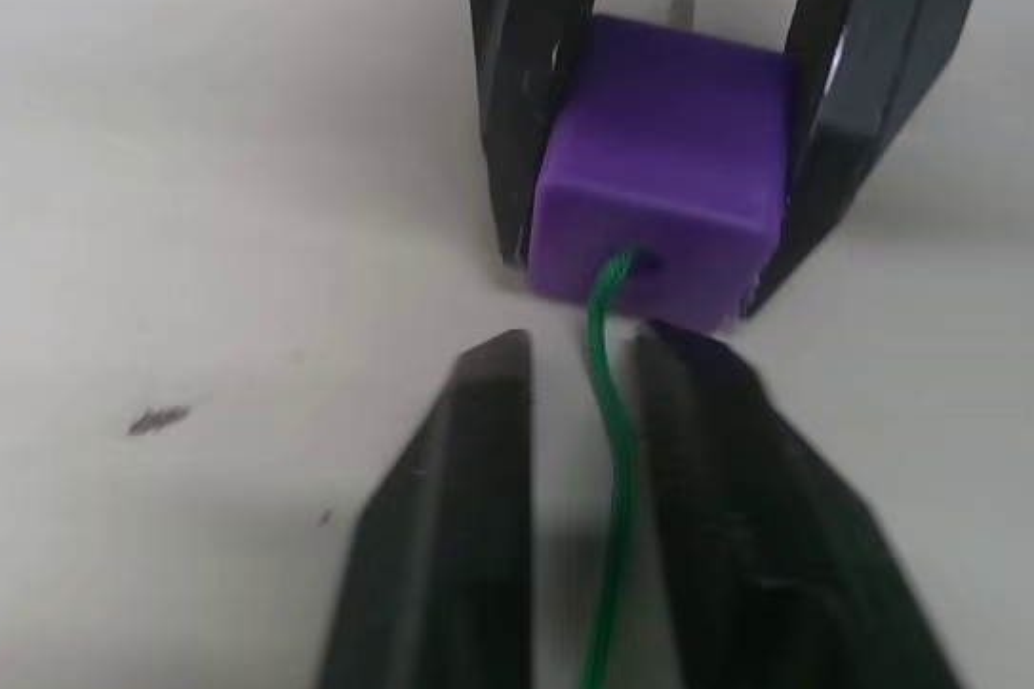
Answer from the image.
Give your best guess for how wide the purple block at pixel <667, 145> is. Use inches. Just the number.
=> 1.1
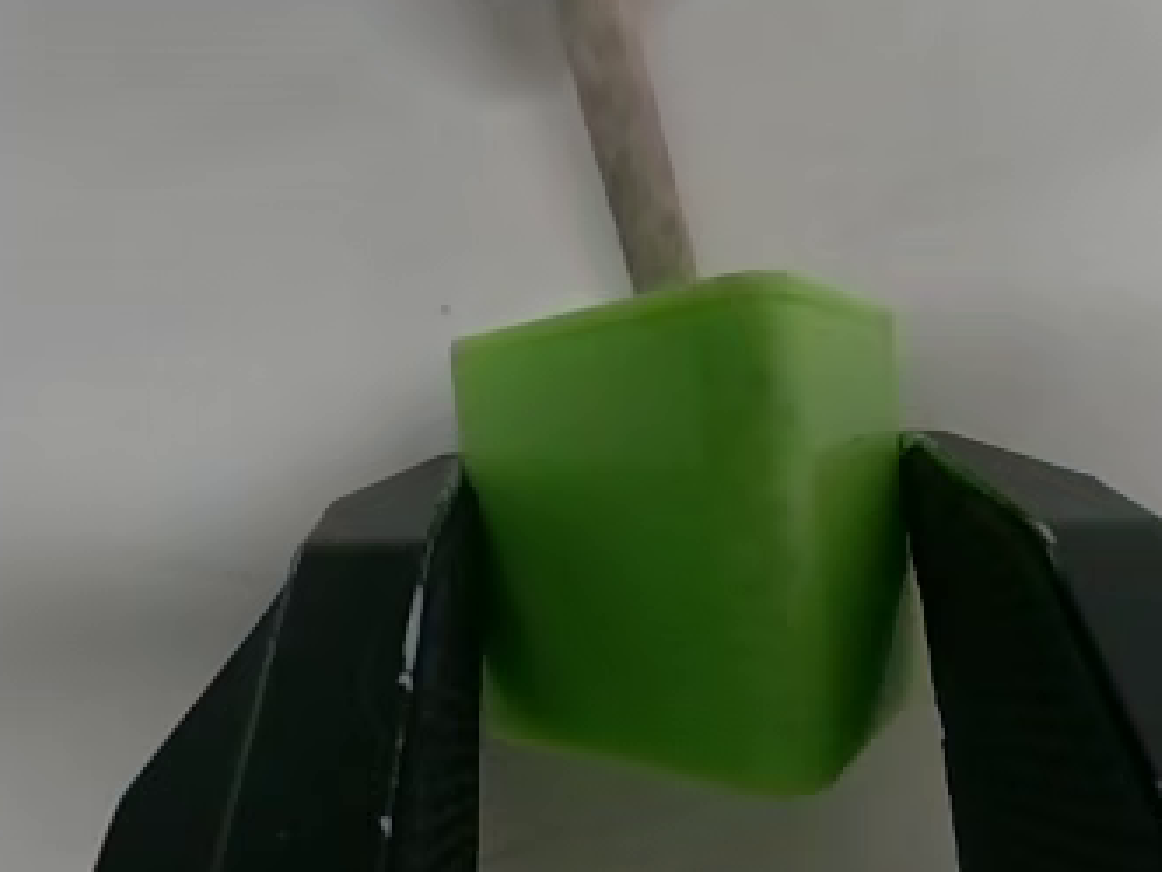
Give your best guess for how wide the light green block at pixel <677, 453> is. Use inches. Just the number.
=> 1.1
